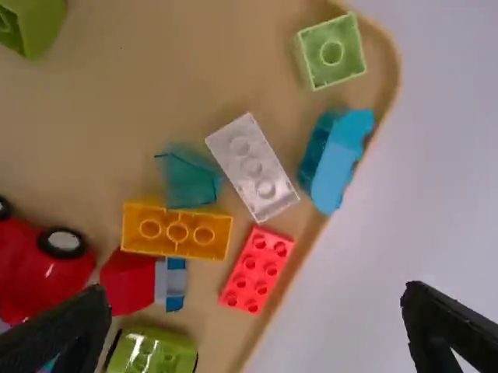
To crop the yellow-orange brick at [177, 231] out of the photo while keeping the white brick at [252, 167], which edge should you trim from: bottom or top? bottom
In this frame rotated by 180 degrees, is the white brick at [252, 167] to the left or right of the yellow-orange brick at [177, 231]? left
An arrow in the image starts at the yellow-orange brick at [177, 231] and ends at the white brick at [252, 167]. Ignoring vertical movement, which way does it point, left or right? right
Ranking the objects by how close they appear to the image's bottom edge, closest first, does the yellow-orange brick at [177, 231] rank above the white brick at [252, 167]? yes
